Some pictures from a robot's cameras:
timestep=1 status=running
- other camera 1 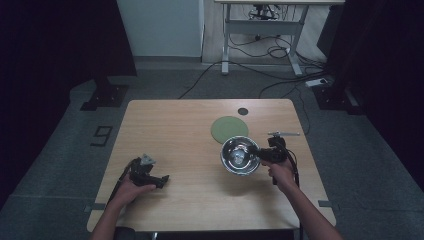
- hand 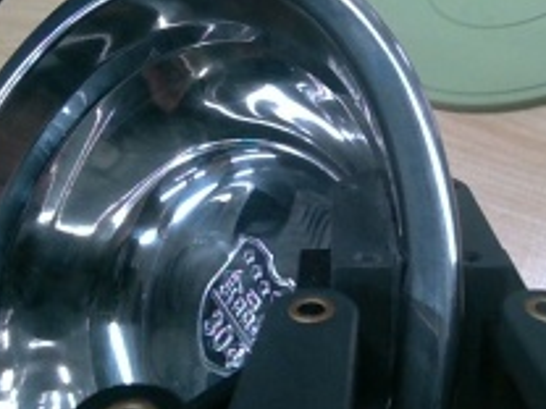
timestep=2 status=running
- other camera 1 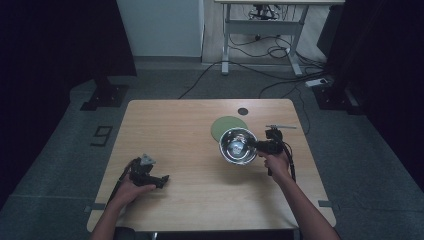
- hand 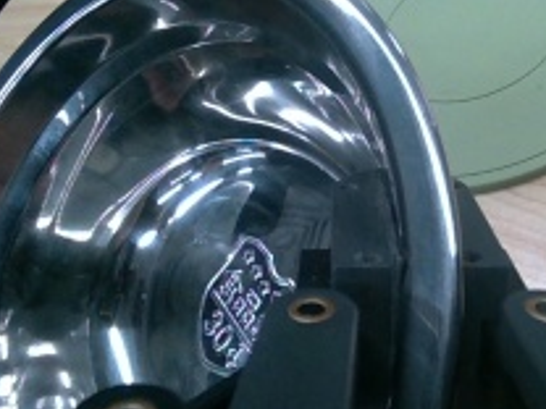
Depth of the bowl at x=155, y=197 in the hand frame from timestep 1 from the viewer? 14.7 centimetres
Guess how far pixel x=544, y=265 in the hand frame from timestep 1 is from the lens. 17.5 centimetres
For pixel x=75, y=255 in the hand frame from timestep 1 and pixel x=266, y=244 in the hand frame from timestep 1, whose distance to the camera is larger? pixel x=75, y=255 in the hand frame from timestep 1
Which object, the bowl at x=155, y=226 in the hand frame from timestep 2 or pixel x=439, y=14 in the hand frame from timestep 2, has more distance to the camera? pixel x=439, y=14 in the hand frame from timestep 2
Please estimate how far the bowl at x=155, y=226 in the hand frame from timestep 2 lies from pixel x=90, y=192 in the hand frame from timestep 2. 1.8 centimetres
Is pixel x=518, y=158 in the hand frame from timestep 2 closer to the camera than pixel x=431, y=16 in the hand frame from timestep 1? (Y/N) Y
